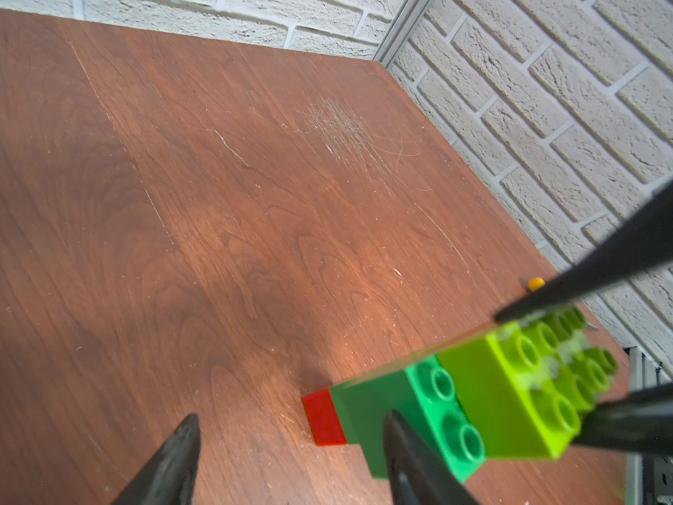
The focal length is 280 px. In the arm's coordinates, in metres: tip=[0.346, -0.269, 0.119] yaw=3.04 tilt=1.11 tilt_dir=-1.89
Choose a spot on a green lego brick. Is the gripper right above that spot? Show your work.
Green lego brick: pixel (414, 390)
Going straight down, the gripper lands at: (227, 441)
Gap right in the picture ~ 0.032 m
Gap up in the picture ~ 0.007 m
Picture right, in the arm's axes = (cos(yaw), sin(yaw)) = (cos(3.04), sin(3.04)) = (-0.995, 0.101)
Picture up, in the arm's axes = (-sin(yaw), cos(yaw)) = (-0.101, -0.995)
Move = gap right * picture right + gap up * picture up = 0.032 * (-0.995, 0.101) + 0.007 * (-0.101, -0.995) = (-0.033, -0.004) m
Goal = tip + move = (0.346, -0.269) + (-0.033, -0.004) = (0.313, -0.273) m
Length of the move = sqrt((-0.033)**2 + (-0.004)**2) = 0.033 m
Lined up (within 0.02 m)? 0.033 >= 0.02, so no
